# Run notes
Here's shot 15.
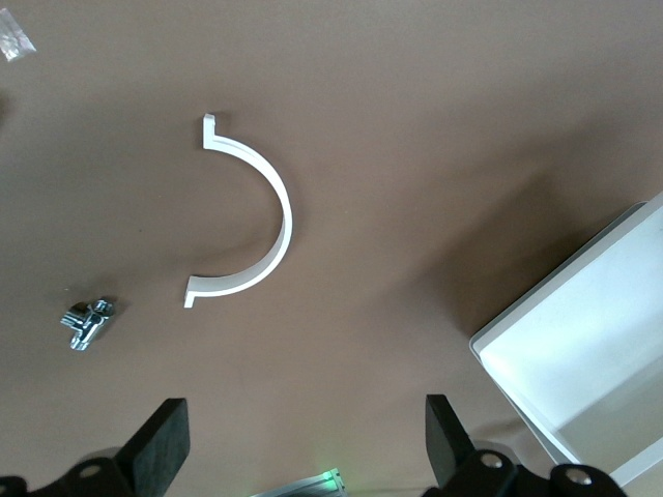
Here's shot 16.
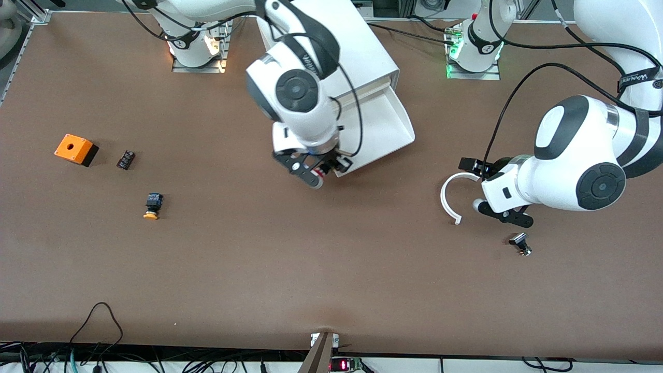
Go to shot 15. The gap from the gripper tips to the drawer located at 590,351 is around 42 centimetres.
